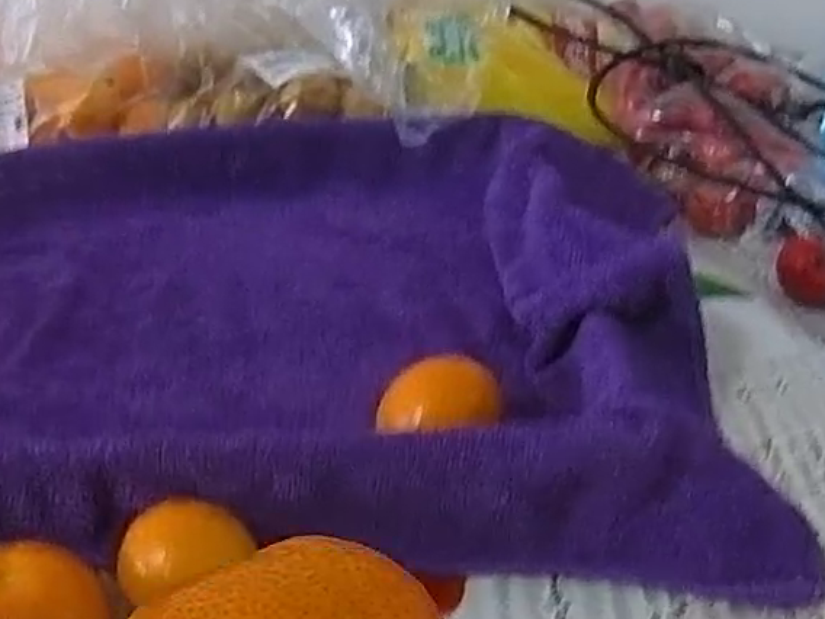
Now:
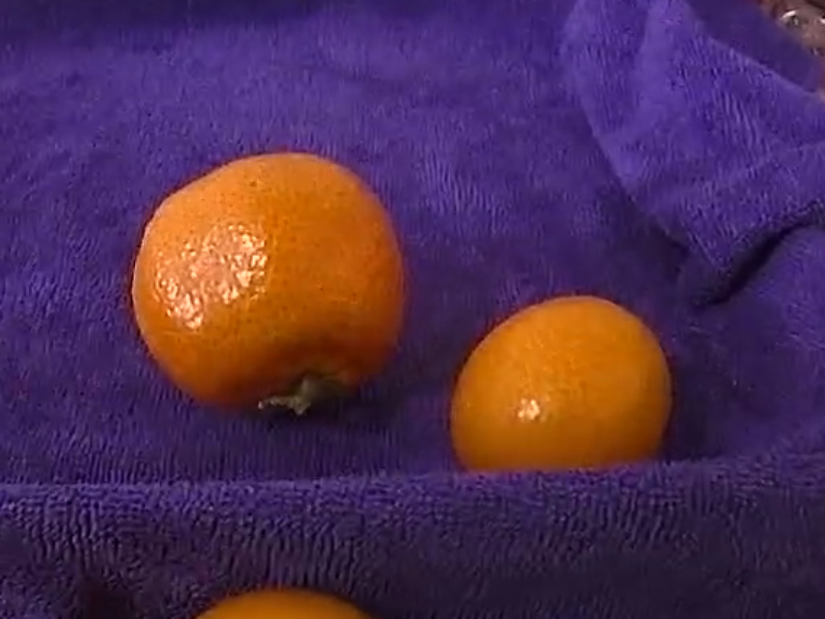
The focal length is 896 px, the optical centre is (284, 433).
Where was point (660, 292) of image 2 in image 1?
[519, 362]
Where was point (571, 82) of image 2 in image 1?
[486, 231]
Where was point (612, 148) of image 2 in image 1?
[505, 275]
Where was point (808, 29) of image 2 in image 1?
[671, 179]
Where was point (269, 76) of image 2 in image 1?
[285, 232]
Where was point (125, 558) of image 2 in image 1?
[200, 473]
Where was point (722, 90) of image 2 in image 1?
[564, 233]
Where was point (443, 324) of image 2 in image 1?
[383, 383]
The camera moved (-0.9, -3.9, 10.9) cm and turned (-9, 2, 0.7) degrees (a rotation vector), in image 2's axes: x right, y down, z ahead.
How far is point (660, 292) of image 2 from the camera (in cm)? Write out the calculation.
Same point in image 1: (519, 362)
Lens distortion: too large to triangulate
Depth ≈ 16.4 cm
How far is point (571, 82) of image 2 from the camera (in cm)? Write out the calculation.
Same point in image 1: (486, 231)
Lens distortion: too large to triangulate
Depth ≈ 21.6 cm
